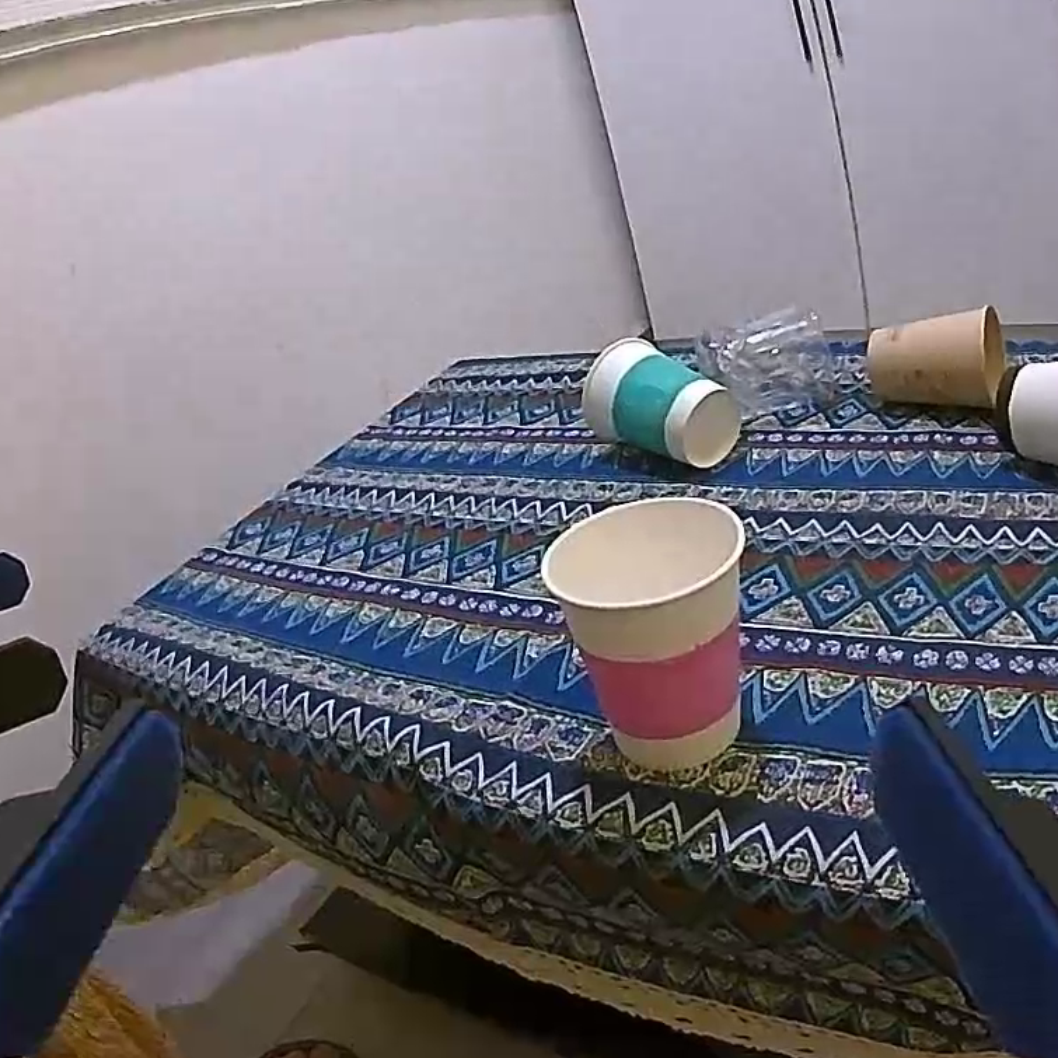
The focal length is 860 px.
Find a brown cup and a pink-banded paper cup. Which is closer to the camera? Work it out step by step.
Brown cup: pixel (945, 356), depth ≈ 50.3 cm
Pink-banded paper cup: pixel (664, 558), depth ≈ 33.6 cm
Comparison: 33.6 < 50.3
Closer to the camera: pink-banded paper cup
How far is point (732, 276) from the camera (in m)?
1.803
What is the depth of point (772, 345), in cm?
56.5
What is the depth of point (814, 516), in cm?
46.7
